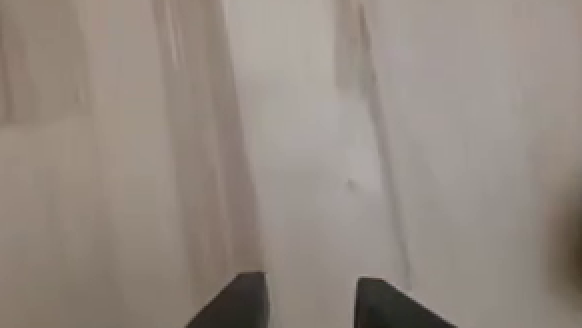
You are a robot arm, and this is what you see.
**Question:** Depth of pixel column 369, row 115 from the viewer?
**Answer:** roughly 8.6 inches

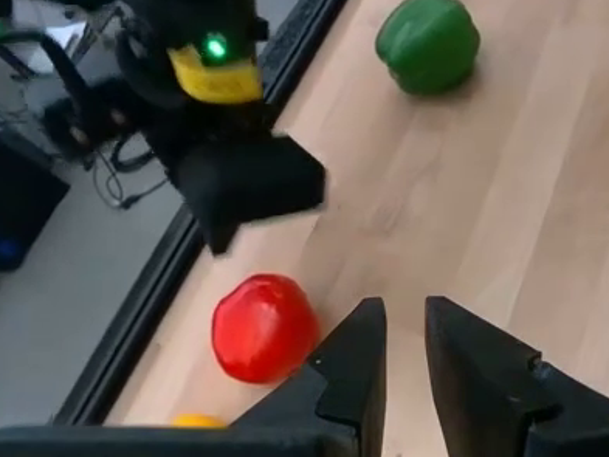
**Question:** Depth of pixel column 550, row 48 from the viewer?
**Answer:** roughly 16.6 inches

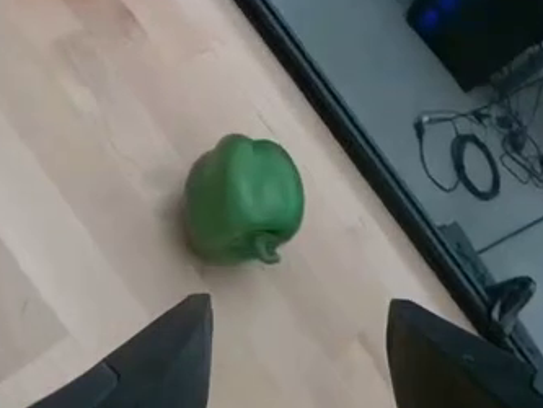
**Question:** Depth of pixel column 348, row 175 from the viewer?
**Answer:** roughly 19.3 inches

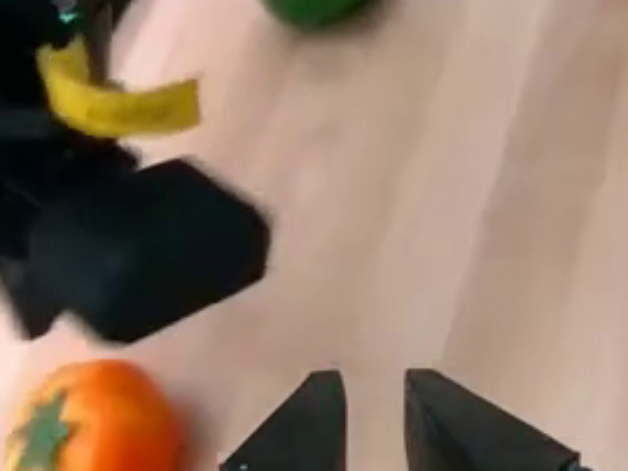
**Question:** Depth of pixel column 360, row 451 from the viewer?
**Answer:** roughly 13.3 inches

